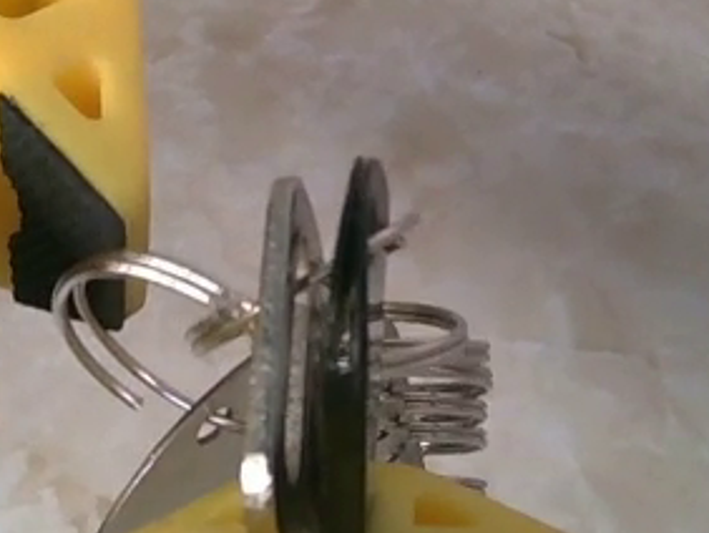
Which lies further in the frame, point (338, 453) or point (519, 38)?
point (519, 38)

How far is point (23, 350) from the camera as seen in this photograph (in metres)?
0.424

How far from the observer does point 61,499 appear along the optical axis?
383 mm

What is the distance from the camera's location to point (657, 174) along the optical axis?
44.0cm

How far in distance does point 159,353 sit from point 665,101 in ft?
0.849

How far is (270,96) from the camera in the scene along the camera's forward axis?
49.5cm

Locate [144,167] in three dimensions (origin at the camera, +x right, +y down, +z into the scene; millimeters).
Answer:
(-18, -9, 85)

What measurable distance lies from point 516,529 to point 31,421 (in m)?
0.356

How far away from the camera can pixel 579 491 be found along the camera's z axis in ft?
1.190

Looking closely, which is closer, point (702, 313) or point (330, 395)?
point (330, 395)

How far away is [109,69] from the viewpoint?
0.087 metres

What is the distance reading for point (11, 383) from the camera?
0.415 m

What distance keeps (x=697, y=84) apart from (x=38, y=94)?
436 millimetres

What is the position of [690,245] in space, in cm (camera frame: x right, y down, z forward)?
(14.0, -1.0, 41.6)

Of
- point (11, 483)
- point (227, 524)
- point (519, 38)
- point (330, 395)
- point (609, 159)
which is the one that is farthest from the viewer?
point (519, 38)

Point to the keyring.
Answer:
(282, 365)

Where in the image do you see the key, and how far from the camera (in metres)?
(353, 287), 0.055 metres

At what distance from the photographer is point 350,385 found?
0.054 meters

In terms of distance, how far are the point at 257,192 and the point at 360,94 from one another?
7.6 cm
